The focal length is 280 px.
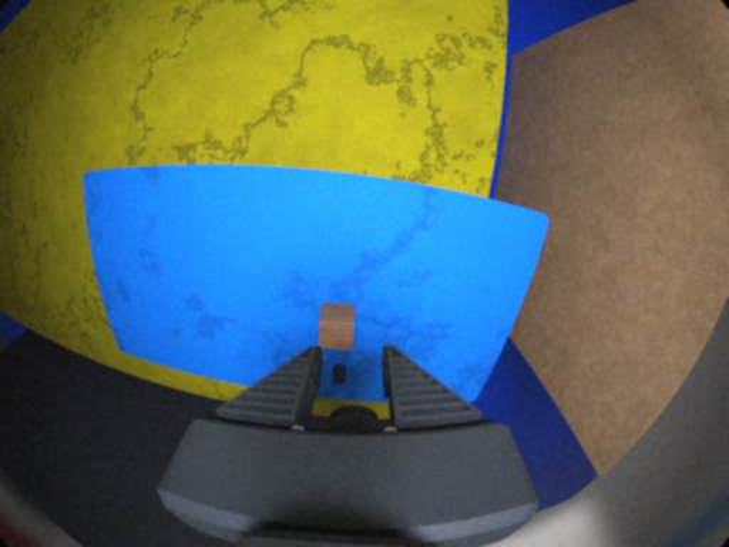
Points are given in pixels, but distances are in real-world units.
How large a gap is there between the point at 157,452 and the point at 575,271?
1.154 meters

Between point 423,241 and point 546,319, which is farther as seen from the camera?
point 546,319

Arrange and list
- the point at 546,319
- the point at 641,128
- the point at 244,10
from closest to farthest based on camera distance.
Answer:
the point at 244,10
the point at 641,128
the point at 546,319

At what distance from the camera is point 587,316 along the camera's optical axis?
453 millimetres

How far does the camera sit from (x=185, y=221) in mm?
301

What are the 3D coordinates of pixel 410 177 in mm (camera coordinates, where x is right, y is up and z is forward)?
(51, 106, 293)

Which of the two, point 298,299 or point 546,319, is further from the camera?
point 546,319

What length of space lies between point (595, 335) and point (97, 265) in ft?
3.064

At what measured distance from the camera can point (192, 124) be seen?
255 mm

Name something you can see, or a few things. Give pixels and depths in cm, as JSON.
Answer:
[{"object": "cap", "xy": [339, 373], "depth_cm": 37.3}, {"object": "cube", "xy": [336, 326], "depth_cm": 31.8}]

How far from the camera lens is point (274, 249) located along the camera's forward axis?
322 mm

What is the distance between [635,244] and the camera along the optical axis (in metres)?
0.334

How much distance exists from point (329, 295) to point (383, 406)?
9.11 inches

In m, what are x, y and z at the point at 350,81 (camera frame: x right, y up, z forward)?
(-0.014, 0.203, 0.248)

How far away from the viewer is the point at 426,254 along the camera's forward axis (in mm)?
329

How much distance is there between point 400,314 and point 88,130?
550 millimetres

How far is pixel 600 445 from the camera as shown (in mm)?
329

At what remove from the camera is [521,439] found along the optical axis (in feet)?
5.253
